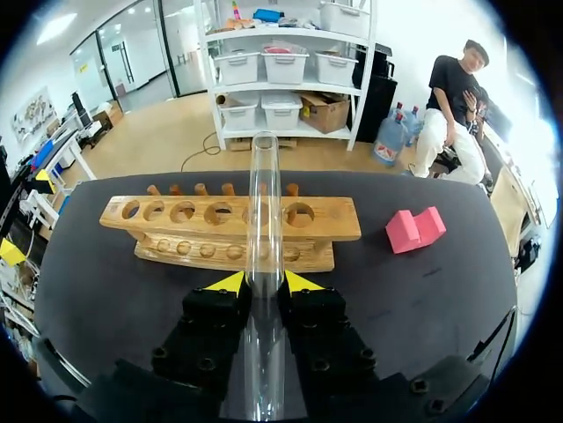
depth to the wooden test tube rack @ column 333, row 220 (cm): 13
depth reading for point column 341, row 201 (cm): 14
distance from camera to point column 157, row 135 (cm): 187
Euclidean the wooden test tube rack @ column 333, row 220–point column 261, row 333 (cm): 9
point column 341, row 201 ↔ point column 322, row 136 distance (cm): 144
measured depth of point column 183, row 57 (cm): 214
